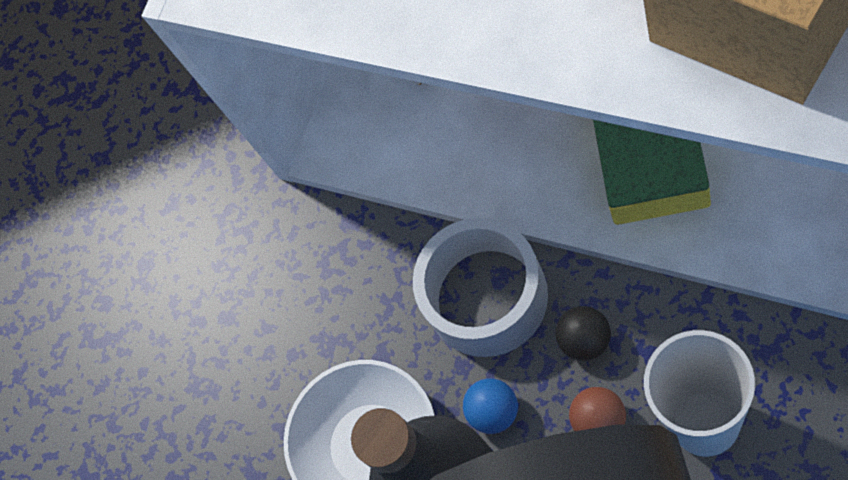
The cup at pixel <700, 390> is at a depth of 91.5 centimeters.
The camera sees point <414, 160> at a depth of 103.0 centimeters.
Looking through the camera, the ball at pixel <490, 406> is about 91.6 centimeters away.
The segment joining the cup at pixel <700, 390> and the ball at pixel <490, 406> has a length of 14.9 centimeters.
